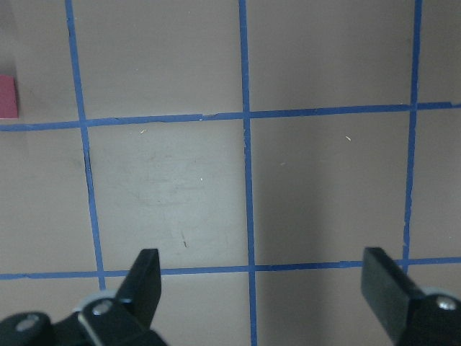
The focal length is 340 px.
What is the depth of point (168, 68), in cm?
47.7
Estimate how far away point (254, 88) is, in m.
0.480
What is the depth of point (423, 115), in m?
0.483
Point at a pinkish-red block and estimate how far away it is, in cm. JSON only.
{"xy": [6, 98], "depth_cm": 46.8}
